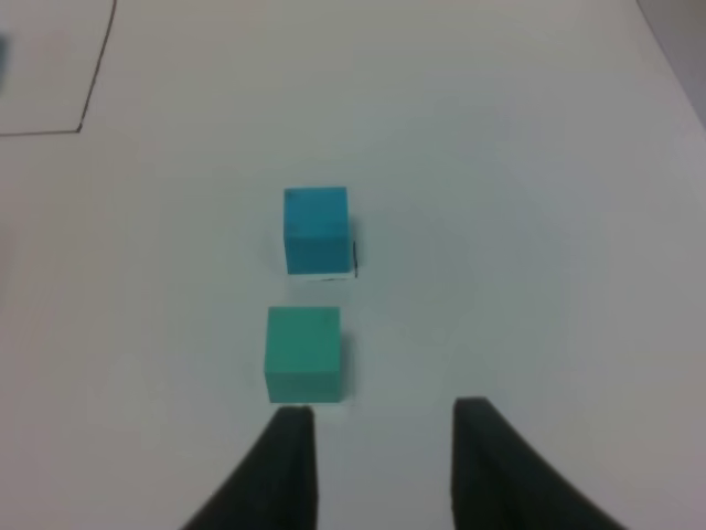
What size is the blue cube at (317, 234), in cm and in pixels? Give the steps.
Real span ≈ 5.5 cm
Endpoints: (316, 187), (318, 273)
Span in pixels = √((318 - 316)² + (273 - 187)²) = 86 px
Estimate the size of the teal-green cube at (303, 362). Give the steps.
Real span ≈ 5.4 cm
Endpoints: (303, 307), (303, 402)
Span in pixels = 402 - 307 = 95 px
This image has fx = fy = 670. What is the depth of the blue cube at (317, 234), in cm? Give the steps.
Depth = focal length × real span / span in pixels = 670 × 5.5 / 86 = 42.8 cm
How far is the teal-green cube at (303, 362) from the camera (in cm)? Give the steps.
Depth = focal length × real span / span in pixels = 670 × 5.4 / 95 = 38.1 cm
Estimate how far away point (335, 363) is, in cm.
35.9
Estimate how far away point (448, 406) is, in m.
0.385
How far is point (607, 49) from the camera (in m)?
0.603
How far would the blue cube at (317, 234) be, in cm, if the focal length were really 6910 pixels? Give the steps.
Depth = focal length × real span / span in pixels = 6910 × 5.5 / 86 = 441.9 cm
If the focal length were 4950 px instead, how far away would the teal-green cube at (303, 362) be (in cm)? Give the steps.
Depth = focal length × real span / span in pixels = 4950 × 5.4 / 95 = 281.4 cm
